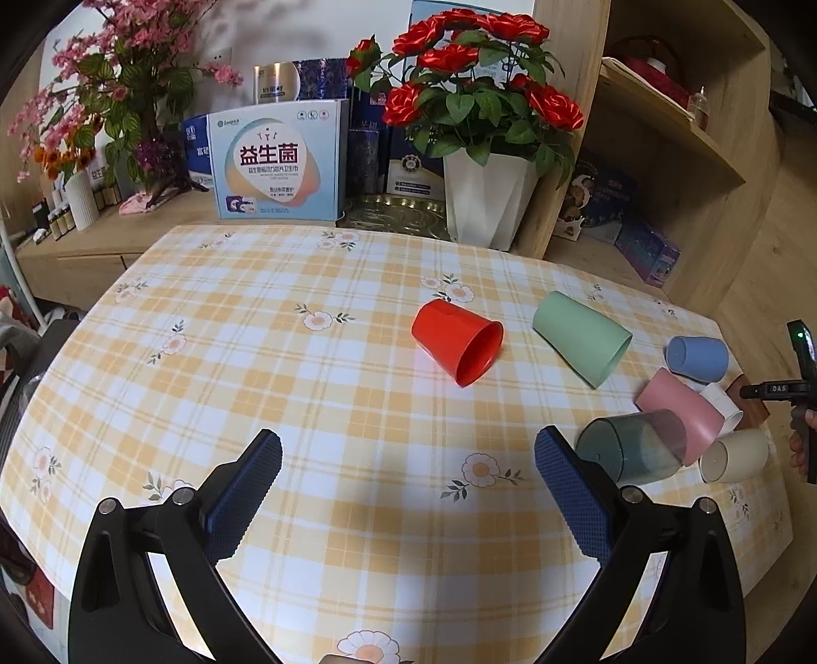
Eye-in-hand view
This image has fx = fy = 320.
- To drag the green cup located at (591,342) toward the centre of the photo, which way should it be pulled, left or right?
- Left
- If the red cup located at (463,342) is tapped gently on its right side as the camera sees it, so it shifts a bit, are the green cup located at (591,342) and the red cup located at (463,342) closer together or further apart afterwards?
- Further apart
- In 'the potted rose plant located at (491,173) is ___ the camera than the red cup located at (463,342)', which phrase, closer to or farther from, would make the sentence right?
- Farther from
